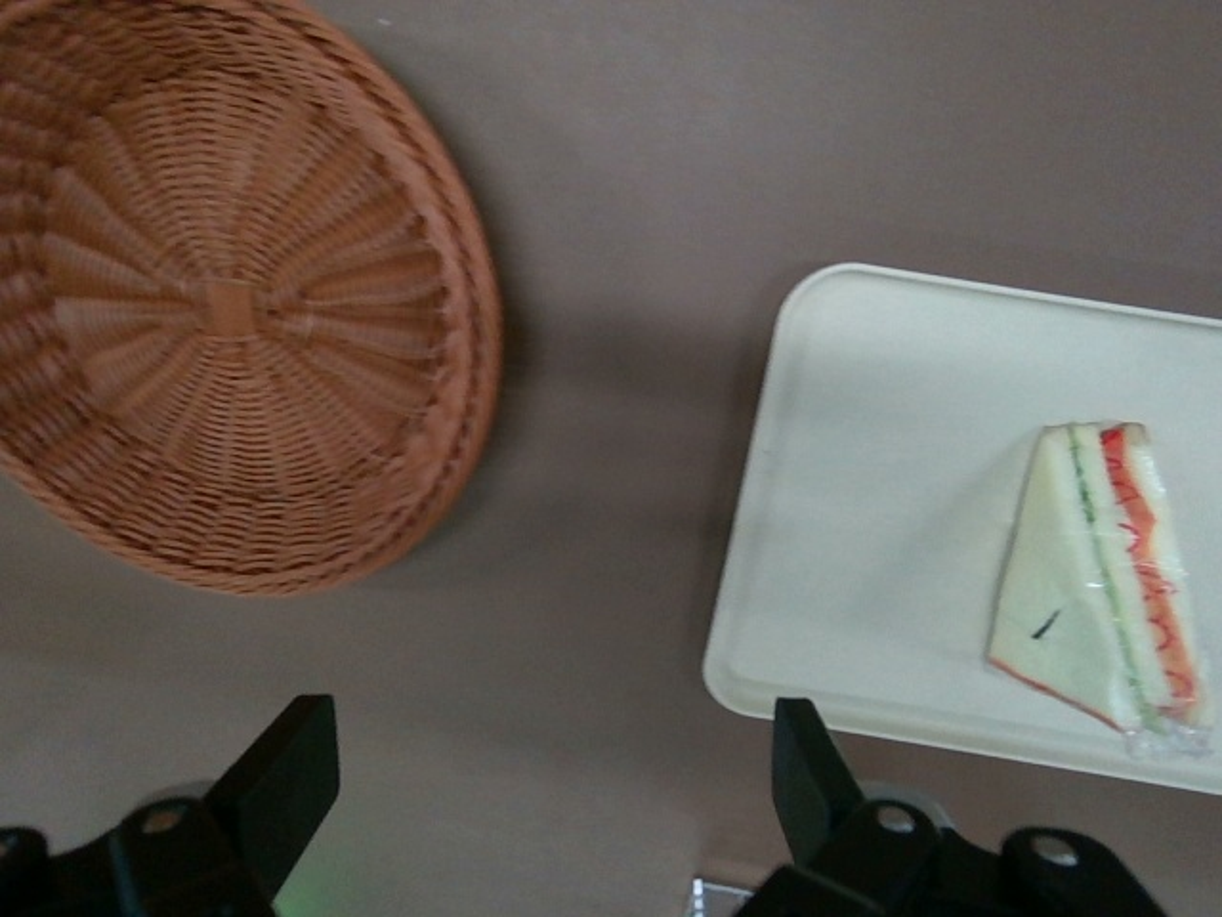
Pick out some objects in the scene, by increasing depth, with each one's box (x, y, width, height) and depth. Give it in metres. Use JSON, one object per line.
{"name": "clear plastic object", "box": [987, 422, 227, 335], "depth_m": 0.363}
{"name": "white tray", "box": [705, 266, 517, 529], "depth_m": 0.381}
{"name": "brown wicker basket", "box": [0, 0, 500, 594], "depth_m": 0.386}

